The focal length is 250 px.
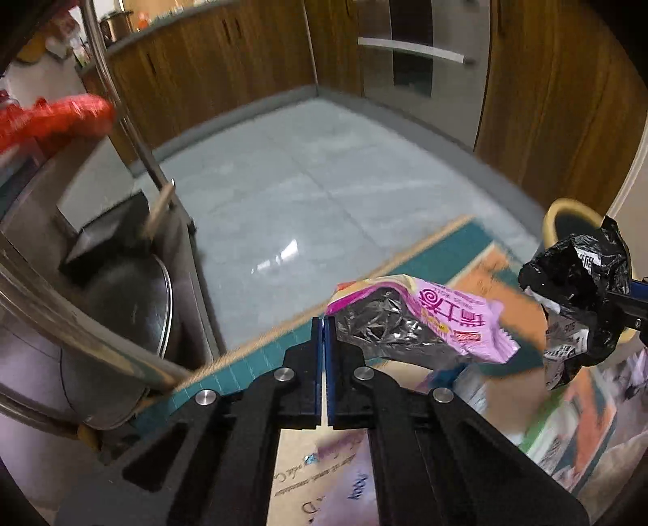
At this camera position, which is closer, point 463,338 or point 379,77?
point 463,338

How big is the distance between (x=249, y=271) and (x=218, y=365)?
1.256 ft

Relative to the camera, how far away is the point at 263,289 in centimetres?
56.0

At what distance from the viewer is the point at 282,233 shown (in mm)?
650

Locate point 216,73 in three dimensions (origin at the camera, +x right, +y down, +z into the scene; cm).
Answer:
(-53.9, -98.8, 91.2)

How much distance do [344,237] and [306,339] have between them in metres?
0.408

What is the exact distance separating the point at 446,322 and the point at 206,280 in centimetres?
60.2

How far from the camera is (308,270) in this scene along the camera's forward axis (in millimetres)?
573

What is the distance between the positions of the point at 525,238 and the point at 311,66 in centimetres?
137.8

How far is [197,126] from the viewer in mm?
1087

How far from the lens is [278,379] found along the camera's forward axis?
75 mm

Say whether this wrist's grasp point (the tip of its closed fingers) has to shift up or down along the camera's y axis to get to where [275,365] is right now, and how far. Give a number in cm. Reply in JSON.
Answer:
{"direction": "down", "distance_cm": 6.3}

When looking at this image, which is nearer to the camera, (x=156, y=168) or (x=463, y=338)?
(x=463, y=338)

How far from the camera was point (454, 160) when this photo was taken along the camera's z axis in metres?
0.702

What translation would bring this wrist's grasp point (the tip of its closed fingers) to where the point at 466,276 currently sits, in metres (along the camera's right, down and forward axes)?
(0.166, -0.023, 0.121)

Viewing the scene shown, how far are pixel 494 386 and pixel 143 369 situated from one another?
1.140 ft

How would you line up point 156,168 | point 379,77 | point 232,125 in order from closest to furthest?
point 156,168
point 379,77
point 232,125

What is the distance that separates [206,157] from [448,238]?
112.4 centimetres

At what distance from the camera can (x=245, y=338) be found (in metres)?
0.493

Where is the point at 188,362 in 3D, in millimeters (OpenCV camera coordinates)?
(-222, 161, 352)

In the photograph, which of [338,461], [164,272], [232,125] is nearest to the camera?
[338,461]

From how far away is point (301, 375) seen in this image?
81 mm

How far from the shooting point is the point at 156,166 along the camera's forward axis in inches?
20.26

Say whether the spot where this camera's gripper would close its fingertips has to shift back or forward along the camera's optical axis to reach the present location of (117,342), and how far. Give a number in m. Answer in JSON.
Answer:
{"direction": "forward", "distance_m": 0.025}

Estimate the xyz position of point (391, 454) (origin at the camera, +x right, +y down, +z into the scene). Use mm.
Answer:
(17, 44, 45)

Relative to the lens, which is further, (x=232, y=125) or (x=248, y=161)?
(x=232, y=125)

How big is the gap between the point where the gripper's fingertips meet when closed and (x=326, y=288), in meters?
0.411
